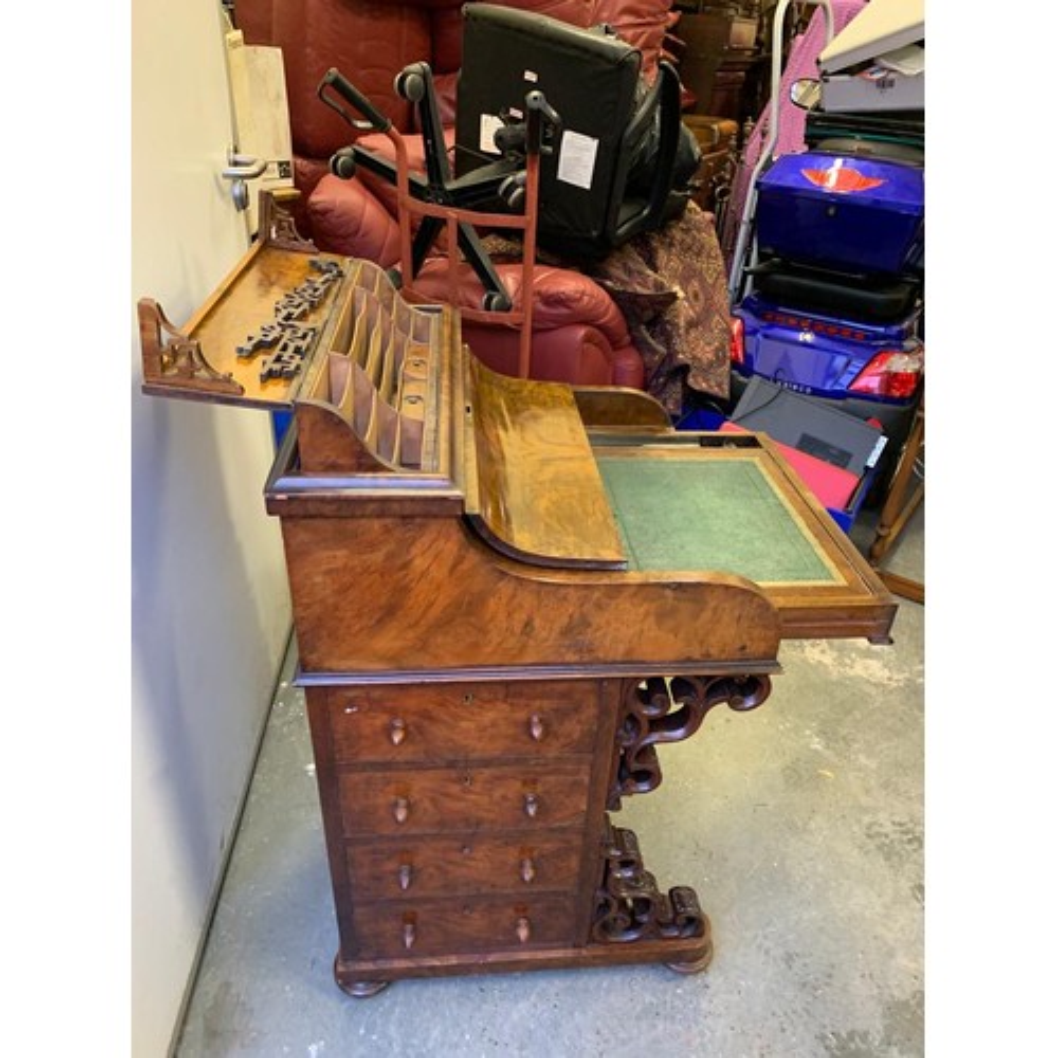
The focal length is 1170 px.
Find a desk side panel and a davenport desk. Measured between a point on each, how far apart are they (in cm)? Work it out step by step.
Desk side panel: at (502, 606), depth ≈ 135.8 cm
Davenport desk: at (502, 616), depth ≈ 136.6 cm
Difference in the image plane ≈ 1.3 cm
Depth difference = 136.6 - 135.8 = 0.8 cm
Straight-line distance = √(difference in the image plane² + depth difference²) = √(1.3² + 0.8²) = 1.5 cm
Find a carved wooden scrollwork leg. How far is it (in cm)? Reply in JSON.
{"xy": [642, 775], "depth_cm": 159.4}
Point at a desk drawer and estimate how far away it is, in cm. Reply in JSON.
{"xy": [462, 722], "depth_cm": 148.5}
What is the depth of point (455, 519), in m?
1.30
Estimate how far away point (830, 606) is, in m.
1.40
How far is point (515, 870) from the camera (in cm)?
164.3
